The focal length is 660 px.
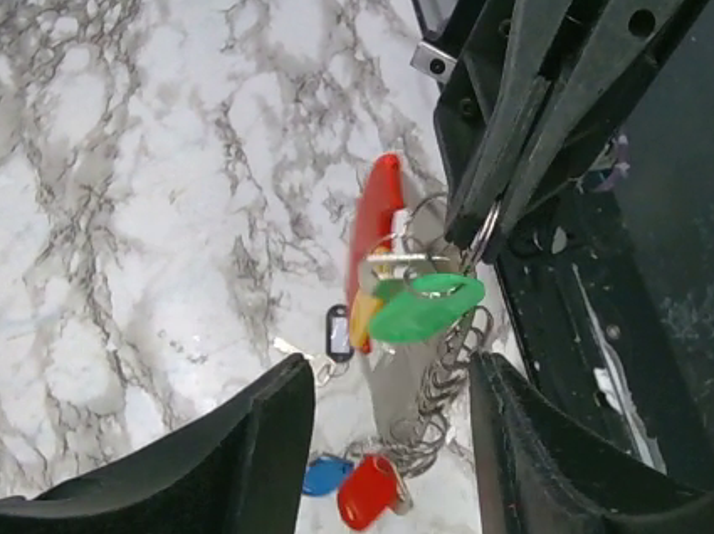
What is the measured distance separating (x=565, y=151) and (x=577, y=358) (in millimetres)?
333

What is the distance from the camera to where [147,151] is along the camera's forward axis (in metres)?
0.591

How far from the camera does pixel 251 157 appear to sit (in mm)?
594

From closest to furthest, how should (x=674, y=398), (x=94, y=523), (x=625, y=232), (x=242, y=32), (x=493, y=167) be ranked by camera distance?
(x=94, y=523) < (x=493, y=167) < (x=674, y=398) < (x=625, y=232) < (x=242, y=32)

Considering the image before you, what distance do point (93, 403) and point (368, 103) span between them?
1.158ft

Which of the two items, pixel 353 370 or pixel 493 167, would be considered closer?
pixel 493 167

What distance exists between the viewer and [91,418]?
48.3 cm

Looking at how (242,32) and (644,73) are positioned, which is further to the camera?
(242,32)

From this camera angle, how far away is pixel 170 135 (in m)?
0.601

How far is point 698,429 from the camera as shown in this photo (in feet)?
1.629

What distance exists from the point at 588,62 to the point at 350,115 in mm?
457

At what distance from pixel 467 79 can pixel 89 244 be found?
1.341ft

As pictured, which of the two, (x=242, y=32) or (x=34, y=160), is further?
(x=242, y=32)

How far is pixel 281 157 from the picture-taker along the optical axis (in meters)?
0.596

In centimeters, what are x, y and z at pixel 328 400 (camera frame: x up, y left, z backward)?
(-10.0, 2.1, -49.7)

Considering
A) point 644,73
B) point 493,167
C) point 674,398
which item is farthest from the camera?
point 674,398

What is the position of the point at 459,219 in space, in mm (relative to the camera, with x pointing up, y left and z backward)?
(13, -28, -176)

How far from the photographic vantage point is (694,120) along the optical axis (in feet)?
2.112

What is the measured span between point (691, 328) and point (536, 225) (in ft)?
0.523

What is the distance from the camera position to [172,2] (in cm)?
67.4

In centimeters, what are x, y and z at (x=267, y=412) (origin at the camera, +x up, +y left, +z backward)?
(-2.3, 1.4, -10.7)

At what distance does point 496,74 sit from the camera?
8.44 inches
